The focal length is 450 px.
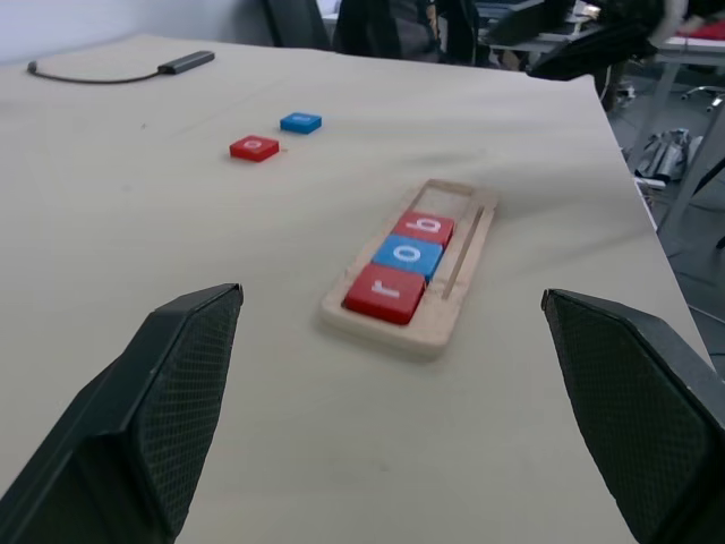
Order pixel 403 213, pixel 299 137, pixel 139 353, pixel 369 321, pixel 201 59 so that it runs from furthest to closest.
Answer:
pixel 201 59 → pixel 299 137 → pixel 403 213 → pixel 369 321 → pixel 139 353

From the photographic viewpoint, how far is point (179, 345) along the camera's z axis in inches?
2.69

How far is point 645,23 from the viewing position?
274 mm

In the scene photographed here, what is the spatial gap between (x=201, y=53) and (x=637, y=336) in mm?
804

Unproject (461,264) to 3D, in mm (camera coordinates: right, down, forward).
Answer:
(59, -6, 265)

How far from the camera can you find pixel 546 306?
10.3cm

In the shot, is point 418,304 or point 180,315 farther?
point 418,304

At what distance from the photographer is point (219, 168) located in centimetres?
39.0

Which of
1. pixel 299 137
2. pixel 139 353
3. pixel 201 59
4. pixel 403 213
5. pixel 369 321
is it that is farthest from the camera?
pixel 201 59

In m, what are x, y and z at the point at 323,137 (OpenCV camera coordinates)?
(-0.040, -0.141, 0.457)

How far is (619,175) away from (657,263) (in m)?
0.15

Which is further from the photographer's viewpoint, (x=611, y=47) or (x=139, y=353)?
(x=611, y=47)

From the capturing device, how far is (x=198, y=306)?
3.10 inches

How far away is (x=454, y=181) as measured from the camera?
38.1 cm

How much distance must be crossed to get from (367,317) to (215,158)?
263 millimetres

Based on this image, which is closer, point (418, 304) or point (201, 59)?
point (418, 304)

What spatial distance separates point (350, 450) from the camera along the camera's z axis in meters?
0.18

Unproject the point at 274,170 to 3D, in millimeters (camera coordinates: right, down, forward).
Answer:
(-76, -91, 388)

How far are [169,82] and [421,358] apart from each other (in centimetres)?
60.6

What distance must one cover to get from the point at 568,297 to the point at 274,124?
0.45 m

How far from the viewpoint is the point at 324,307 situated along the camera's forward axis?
0.763ft

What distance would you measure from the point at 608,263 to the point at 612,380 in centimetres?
24.1

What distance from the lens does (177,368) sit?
0.221 feet
